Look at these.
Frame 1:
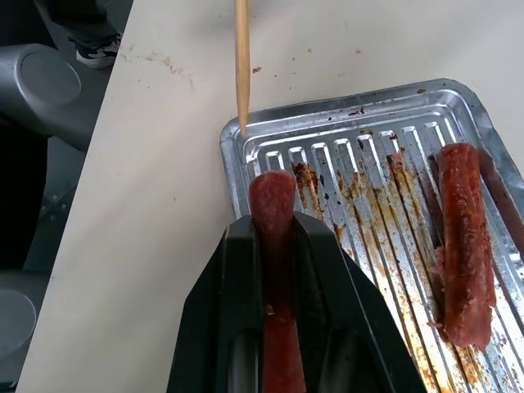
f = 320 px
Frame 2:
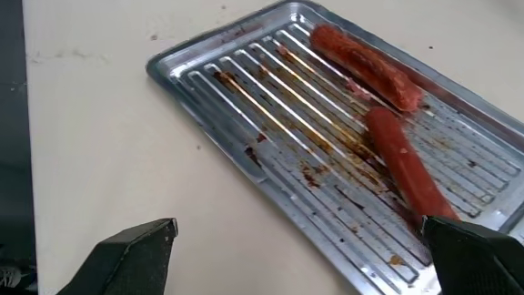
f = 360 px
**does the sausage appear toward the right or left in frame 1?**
right

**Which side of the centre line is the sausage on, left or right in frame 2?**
right

